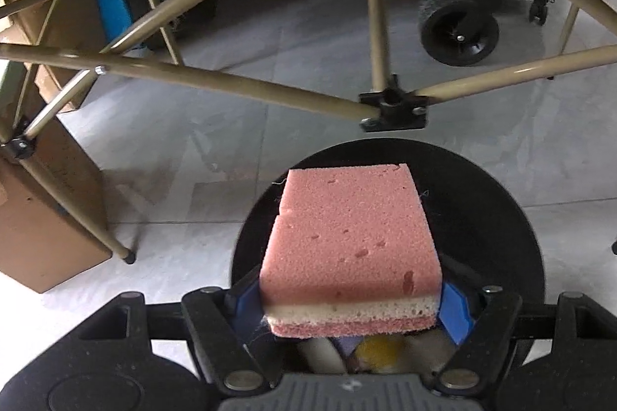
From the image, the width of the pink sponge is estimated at 7 cm.
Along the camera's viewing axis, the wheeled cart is 67 cm out.
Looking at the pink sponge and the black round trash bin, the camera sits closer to the pink sponge.
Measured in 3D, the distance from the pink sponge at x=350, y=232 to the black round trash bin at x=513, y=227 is 17 cm.
